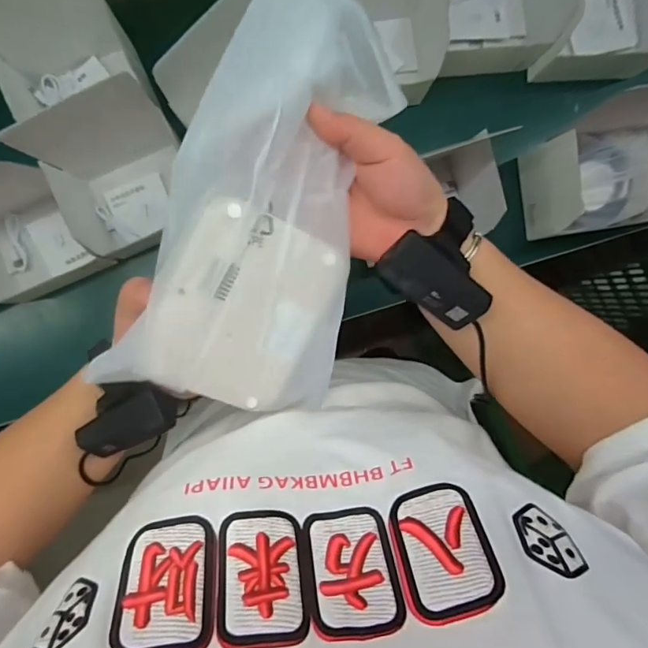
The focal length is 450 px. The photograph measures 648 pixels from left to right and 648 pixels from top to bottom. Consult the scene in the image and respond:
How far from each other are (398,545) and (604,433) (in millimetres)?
185

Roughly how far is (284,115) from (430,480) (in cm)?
21.5

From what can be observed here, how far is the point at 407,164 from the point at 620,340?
0.620 feet

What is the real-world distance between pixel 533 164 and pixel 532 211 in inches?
2.36

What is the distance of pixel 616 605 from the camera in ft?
0.627

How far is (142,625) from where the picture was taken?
182 mm

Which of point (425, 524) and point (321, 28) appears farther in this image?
point (321, 28)

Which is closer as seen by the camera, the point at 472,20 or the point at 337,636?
the point at 337,636

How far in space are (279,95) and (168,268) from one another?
12.2 centimetres

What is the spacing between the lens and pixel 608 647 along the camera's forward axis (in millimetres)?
177

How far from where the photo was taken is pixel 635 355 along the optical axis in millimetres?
317

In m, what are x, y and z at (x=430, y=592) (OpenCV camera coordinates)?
(0.044, 0.114, 0.196)

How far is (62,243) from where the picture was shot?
0.580 m

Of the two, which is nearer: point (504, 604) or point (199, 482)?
point (504, 604)

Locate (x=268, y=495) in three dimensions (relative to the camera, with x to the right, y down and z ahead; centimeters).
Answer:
(-3.0, 8.8, 23.0)

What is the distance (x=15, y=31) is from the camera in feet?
1.576

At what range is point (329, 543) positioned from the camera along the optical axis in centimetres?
21.9

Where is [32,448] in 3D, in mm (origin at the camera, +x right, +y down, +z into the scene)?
(-212, 89, 308)

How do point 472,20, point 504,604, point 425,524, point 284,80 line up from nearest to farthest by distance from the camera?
point 504,604
point 425,524
point 284,80
point 472,20

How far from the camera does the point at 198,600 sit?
191 millimetres

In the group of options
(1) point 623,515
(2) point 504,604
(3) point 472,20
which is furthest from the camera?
(3) point 472,20

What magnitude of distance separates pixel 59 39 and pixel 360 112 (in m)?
0.464

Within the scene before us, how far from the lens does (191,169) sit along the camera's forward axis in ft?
0.865
